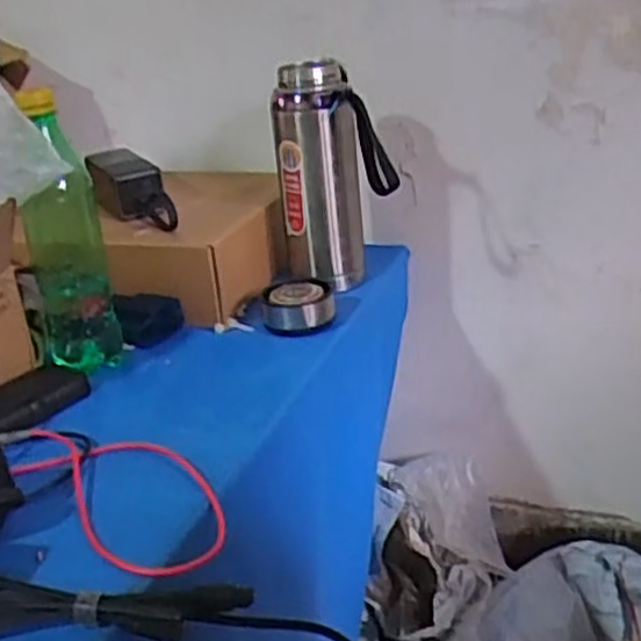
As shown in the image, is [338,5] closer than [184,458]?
No

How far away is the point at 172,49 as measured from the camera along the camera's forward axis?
3.213ft

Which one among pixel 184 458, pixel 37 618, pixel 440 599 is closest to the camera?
pixel 37 618

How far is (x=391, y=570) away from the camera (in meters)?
0.953

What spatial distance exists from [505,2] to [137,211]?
41.9 centimetres

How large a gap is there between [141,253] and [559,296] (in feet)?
1.462

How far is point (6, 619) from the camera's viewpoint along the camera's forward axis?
1.460 ft

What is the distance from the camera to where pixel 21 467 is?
22.88 inches

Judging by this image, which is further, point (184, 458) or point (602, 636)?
point (602, 636)

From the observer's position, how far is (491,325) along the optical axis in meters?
0.958

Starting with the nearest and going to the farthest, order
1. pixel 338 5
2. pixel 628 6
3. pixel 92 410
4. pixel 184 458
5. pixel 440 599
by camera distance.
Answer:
1. pixel 184 458
2. pixel 92 410
3. pixel 628 6
4. pixel 338 5
5. pixel 440 599

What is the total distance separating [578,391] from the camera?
3.114 ft

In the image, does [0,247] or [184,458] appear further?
[0,247]

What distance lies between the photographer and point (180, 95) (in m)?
1.003

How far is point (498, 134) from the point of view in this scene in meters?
0.865

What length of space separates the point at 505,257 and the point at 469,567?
36.4cm

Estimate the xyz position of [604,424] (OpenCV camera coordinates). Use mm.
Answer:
(318, 116, 955)

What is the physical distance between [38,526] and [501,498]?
65.8cm

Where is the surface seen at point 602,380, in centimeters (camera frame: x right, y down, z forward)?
(30.8, 6.5, 93.2)

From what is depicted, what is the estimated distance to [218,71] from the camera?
97.9 centimetres

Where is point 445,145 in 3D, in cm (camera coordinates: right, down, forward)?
(13.0, -18.3, 87.9)

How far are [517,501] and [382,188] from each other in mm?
483

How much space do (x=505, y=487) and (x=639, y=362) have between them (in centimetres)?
23.4
